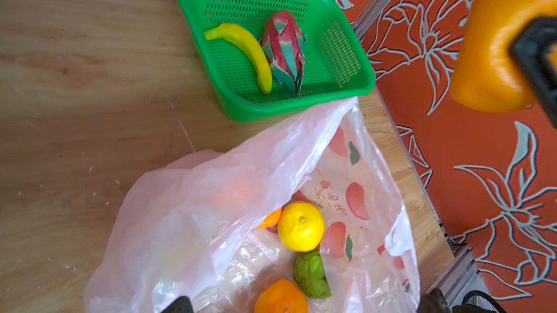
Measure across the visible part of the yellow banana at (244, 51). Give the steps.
Physical size ≈ 13.5 cm
Edges: (218, 26), (271, 76)
Apparent size = √((271 − 218)² + (76 − 26)²) = 73 px
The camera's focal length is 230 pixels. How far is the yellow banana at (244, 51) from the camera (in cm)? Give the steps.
Depth = focal length × physical size ÷ apparent size = 230 × 13.5 ÷ 73 = 42.5 cm
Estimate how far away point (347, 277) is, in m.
0.306
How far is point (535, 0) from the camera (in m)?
0.122
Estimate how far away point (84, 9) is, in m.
0.348
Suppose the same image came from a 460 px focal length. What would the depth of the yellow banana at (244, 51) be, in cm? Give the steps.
Depth = focal length × physical size ÷ apparent size = 460 × 13.5 ÷ 73 = 85.1 cm
